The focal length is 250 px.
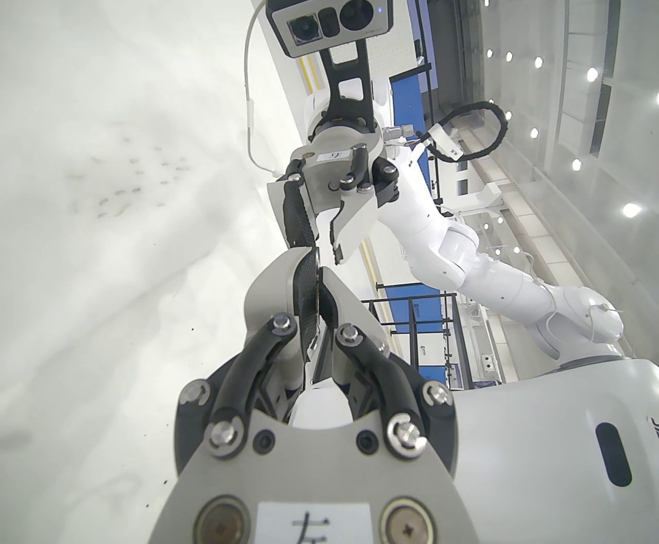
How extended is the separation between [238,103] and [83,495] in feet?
1.467

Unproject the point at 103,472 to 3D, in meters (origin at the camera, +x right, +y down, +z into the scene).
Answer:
(-0.158, 0.145, 0.161)

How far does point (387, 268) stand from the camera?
15.188 feet

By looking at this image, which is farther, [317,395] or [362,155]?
[317,395]

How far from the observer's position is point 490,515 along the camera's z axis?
0.258 metres

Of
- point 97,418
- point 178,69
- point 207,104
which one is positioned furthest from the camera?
point 207,104

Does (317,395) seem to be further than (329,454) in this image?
Yes

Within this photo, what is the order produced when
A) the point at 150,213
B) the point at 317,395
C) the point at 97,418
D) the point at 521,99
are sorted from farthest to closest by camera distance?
the point at 521,99, the point at 317,395, the point at 150,213, the point at 97,418

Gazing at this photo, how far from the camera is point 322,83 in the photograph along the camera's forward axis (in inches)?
102.02

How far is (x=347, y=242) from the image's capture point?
0.484 ft

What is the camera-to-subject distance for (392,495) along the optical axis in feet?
0.175

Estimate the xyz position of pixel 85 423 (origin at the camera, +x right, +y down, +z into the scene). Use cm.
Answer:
(-16.2, 10.4, 15.6)

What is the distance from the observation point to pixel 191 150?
0.259m

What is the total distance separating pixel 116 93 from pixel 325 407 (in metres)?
0.515

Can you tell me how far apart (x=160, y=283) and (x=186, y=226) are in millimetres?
64

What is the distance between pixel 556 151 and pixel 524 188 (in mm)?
1068

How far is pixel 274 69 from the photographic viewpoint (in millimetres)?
464

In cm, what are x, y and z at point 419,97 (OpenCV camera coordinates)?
(100.5, -179.6, 244.6)

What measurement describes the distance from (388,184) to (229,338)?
25.0 centimetres

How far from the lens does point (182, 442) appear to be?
63 mm

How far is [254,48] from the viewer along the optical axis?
401 millimetres

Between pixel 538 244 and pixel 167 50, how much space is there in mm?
6286
